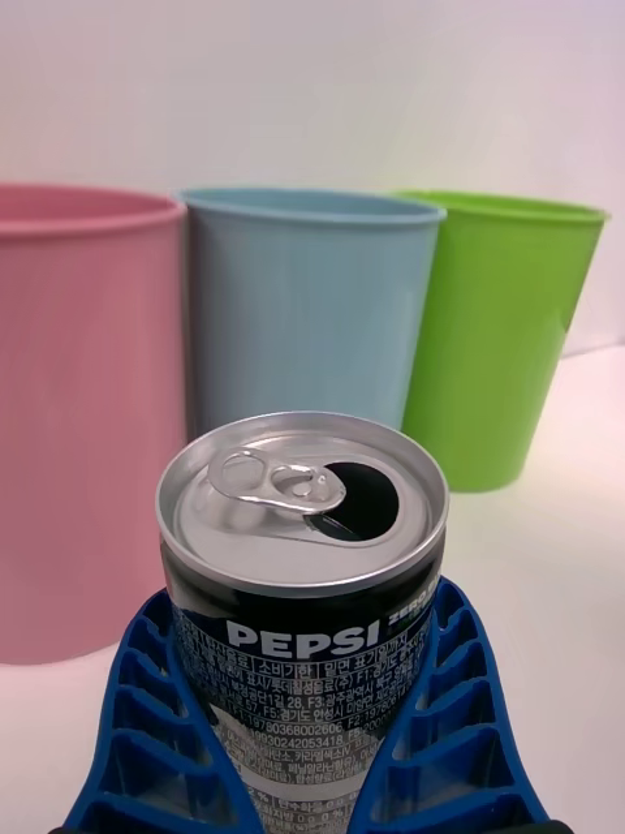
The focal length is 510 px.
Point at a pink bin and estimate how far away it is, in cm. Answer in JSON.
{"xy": [78, 418], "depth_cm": 21.7}
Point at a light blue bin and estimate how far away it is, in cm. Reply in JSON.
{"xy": [307, 314], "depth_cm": 27.0}
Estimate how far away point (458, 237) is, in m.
0.34
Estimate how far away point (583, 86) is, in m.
0.51
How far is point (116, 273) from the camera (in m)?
0.20
